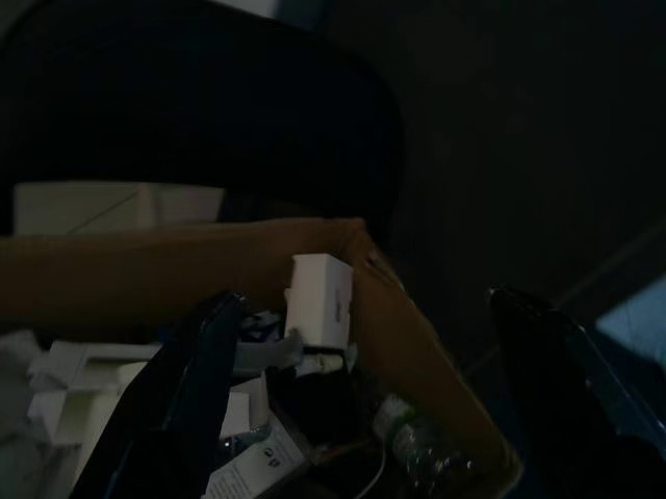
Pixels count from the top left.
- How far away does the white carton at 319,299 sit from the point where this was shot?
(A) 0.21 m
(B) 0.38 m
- B
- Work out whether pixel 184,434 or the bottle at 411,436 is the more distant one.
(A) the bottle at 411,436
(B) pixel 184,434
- A
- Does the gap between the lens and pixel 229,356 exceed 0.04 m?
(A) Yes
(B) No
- A
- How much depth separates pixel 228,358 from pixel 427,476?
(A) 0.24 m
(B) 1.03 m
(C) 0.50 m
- A
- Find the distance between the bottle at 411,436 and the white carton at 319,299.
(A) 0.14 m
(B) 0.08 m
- A
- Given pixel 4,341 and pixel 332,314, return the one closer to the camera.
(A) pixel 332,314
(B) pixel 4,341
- B
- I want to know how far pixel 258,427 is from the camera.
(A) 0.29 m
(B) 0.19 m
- A
